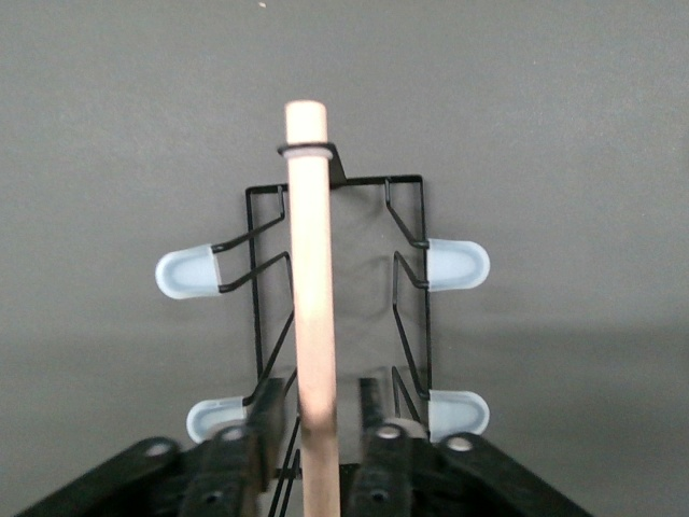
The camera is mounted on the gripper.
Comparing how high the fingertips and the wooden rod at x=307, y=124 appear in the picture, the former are lower.
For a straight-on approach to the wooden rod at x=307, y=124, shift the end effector 3 millimetres left and 109 millimetres up.
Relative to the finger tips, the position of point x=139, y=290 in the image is higher.
